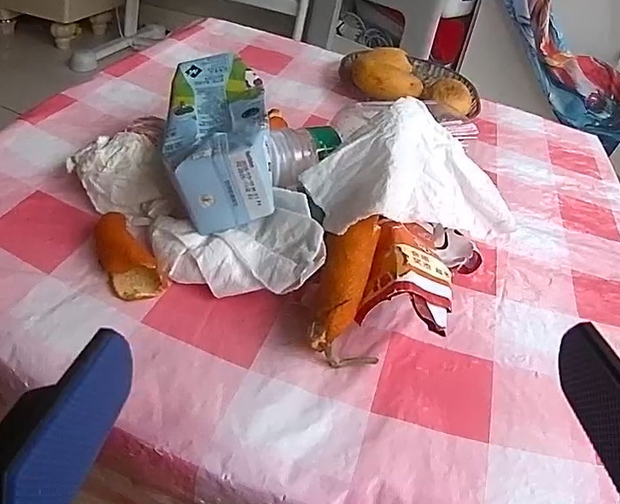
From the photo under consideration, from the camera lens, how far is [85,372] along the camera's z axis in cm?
9.5

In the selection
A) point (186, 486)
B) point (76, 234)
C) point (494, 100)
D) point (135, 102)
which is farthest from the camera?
point (494, 100)

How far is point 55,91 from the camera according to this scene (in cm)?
126.0

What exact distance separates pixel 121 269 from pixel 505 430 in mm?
196

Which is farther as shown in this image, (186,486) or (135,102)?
(135,102)

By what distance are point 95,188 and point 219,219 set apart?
0.266 feet

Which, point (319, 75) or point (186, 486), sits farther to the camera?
point (319, 75)

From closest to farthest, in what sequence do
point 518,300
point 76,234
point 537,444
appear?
point 537,444
point 76,234
point 518,300

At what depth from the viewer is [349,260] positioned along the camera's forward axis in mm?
247

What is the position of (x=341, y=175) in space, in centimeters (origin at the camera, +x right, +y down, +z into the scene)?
(1.7, -4.1, 28.3)

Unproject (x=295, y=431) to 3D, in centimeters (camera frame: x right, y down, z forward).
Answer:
(-0.6, 7.4, 20.8)

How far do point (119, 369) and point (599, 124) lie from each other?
4.349 ft

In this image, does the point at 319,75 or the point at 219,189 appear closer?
the point at 219,189

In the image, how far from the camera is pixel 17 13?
4.768 ft

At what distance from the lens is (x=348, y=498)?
0.187 m

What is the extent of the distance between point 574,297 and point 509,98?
1075 mm

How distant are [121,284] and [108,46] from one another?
1449mm

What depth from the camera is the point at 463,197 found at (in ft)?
1.021

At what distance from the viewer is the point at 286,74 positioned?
494 millimetres

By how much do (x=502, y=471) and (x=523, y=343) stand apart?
0.086 meters

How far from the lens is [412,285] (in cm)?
23.9

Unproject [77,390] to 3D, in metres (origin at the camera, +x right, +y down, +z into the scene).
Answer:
(-0.044, 0.027, 0.090)

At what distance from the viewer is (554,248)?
1.140ft
